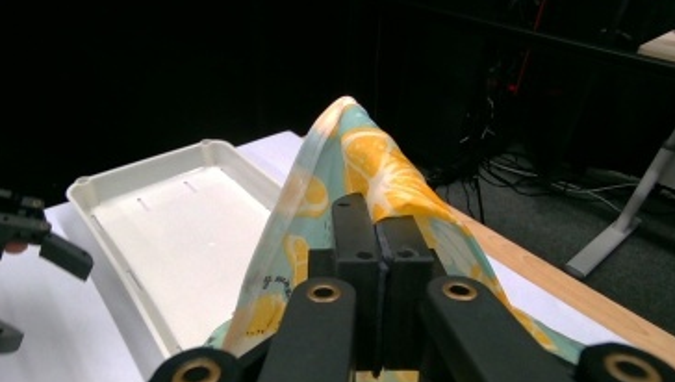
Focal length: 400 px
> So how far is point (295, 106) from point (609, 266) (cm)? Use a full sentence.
Between point (295, 106) and point (609, 266), the distance is 126.9 centimetres.
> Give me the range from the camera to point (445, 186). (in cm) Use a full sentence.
The camera sees point (445, 186) at a depth of 178.8 centimetres.
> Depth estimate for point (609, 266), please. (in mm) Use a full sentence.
In camera coordinates, point (609, 266) has a depth of 1432 millimetres.
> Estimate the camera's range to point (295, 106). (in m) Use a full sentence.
The depth of point (295, 106) is 1.527 metres.
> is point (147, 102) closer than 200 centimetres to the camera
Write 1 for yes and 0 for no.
1
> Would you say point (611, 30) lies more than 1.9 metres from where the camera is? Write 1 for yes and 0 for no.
0
